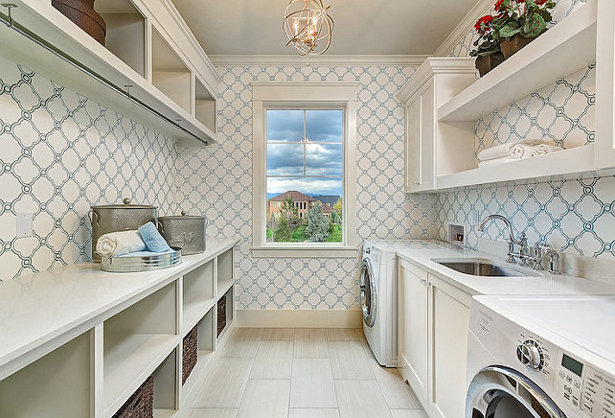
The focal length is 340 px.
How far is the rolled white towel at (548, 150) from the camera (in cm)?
161.0
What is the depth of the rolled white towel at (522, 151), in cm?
166.3
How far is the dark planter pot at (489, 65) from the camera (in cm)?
198.1
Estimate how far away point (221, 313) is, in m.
2.97
